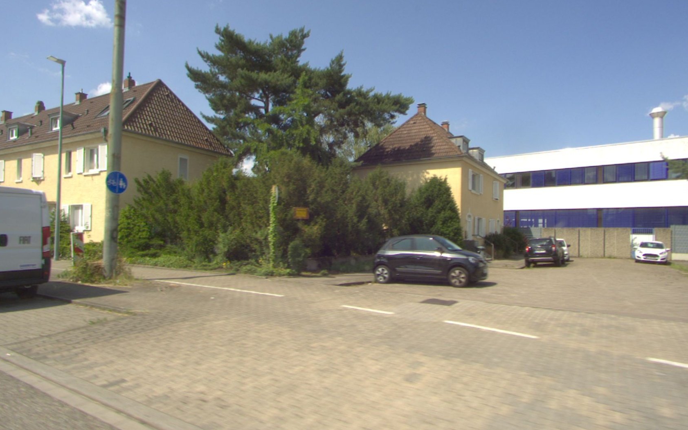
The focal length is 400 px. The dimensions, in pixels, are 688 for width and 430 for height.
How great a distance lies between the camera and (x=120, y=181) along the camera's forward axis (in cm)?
1067

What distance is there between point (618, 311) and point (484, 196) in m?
23.0

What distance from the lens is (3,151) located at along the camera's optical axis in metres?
25.8

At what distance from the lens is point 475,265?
11832 mm

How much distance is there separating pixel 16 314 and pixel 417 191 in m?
20.3

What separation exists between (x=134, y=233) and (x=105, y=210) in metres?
4.54

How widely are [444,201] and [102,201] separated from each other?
1817cm

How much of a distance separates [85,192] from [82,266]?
13354 mm

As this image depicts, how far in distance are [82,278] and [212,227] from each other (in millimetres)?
5983

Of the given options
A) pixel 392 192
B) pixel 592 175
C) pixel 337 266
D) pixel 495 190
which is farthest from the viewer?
pixel 592 175

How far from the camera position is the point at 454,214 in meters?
23.0

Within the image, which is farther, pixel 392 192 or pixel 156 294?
pixel 392 192

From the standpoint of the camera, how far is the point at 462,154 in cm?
2624

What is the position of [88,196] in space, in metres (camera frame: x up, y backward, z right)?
(0.91, -21.01, -13.41)

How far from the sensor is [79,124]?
2349cm

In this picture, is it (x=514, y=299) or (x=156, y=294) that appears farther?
(x=514, y=299)

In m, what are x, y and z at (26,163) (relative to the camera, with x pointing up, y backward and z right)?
(3.03, -24.46, -19.42)

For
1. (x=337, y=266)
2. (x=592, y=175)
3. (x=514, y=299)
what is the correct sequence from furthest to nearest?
1. (x=592, y=175)
2. (x=337, y=266)
3. (x=514, y=299)

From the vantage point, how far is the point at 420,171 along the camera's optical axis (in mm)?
26782

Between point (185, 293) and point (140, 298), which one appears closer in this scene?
point (140, 298)

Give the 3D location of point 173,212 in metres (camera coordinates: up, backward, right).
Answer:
(0.07, -17.30, -7.38)

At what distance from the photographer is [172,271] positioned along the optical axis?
1279cm

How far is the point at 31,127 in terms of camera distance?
26.0 metres
